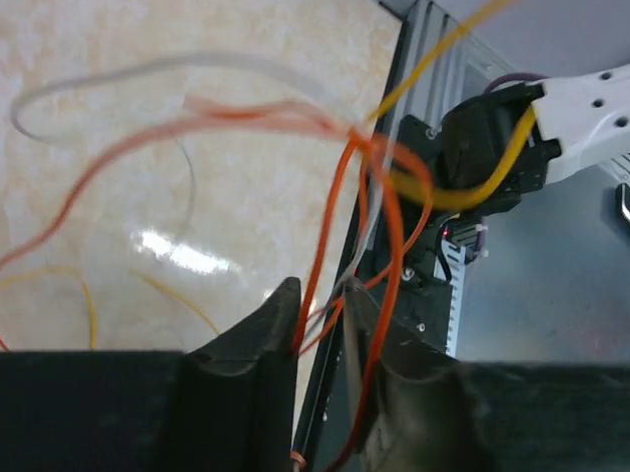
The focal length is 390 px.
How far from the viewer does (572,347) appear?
0.477 meters

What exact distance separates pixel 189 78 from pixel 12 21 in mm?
122

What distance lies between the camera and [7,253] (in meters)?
0.241

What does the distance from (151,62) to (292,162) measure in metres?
0.142

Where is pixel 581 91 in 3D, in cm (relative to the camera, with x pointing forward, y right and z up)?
(26.6, 18.4, 10.0)

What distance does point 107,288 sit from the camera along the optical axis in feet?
0.860

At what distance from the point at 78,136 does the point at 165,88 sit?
8.0cm

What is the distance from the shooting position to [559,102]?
269 millimetres

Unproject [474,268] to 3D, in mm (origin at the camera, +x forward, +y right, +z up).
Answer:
(434, 178, -36)

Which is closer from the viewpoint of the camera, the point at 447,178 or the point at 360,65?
the point at 447,178

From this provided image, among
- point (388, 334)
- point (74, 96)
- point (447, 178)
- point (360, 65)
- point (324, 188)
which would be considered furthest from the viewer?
point (360, 65)

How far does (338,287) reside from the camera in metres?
0.346

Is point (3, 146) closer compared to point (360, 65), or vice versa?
point (3, 146)

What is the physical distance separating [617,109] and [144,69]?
1.138 ft

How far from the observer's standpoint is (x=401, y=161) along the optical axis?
0.417m

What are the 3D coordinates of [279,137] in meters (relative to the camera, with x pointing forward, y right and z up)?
(0.361, -0.032, 0.091)

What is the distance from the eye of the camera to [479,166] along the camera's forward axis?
0.289 m

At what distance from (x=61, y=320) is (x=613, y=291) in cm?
66.9

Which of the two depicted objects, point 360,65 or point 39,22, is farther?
point 360,65

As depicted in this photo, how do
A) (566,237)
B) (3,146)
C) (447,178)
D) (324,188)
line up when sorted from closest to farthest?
(3,146), (447,178), (324,188), (566,237)

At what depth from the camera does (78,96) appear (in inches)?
11.22

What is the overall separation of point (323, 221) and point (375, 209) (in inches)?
2.31

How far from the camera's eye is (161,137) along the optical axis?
1.007 feet
